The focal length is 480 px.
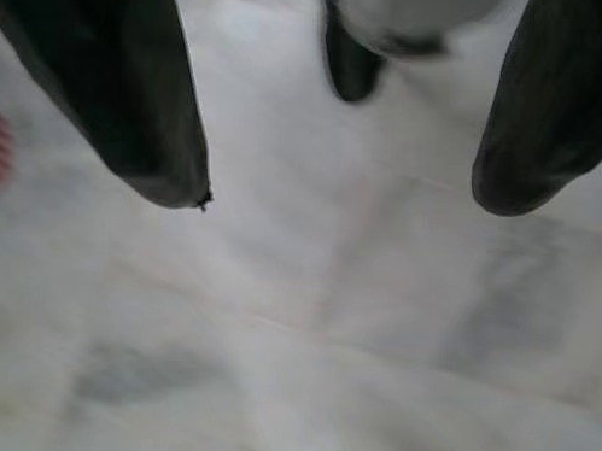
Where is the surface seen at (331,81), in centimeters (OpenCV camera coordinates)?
(3.8, -18.1, 61.3)

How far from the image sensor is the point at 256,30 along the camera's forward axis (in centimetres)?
60.8

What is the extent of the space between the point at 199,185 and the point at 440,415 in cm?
70.5

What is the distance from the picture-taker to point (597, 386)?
709 mm

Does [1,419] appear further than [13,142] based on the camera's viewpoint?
Yes

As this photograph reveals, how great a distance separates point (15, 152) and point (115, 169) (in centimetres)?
64.5

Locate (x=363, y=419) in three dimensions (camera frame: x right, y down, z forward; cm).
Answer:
(9.2, 28.4, 69.2)

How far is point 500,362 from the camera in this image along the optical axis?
696 mm

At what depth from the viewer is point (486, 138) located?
9.2 cm

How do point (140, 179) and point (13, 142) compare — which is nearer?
point (140, 179)

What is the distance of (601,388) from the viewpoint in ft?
2.33

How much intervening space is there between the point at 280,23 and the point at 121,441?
2.112ft

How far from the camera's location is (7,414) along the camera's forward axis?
75.8cm

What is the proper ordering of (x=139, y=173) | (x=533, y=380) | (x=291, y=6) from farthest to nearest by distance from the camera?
(x=533, y=380) → (x=291, y=6) → (x=139, y=173)

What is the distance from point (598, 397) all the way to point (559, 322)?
0.14 m

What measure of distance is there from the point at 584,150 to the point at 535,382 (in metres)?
0.75

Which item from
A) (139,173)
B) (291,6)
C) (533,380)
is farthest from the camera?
(533,380)

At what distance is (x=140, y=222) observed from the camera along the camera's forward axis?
0.64 metres

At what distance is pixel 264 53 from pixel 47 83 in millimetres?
575

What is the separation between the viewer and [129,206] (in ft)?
2.10

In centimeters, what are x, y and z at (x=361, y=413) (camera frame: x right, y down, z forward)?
(8.8, 27.5, 69.0)

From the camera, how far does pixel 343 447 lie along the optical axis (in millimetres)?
698

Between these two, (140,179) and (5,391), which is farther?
(5,391)
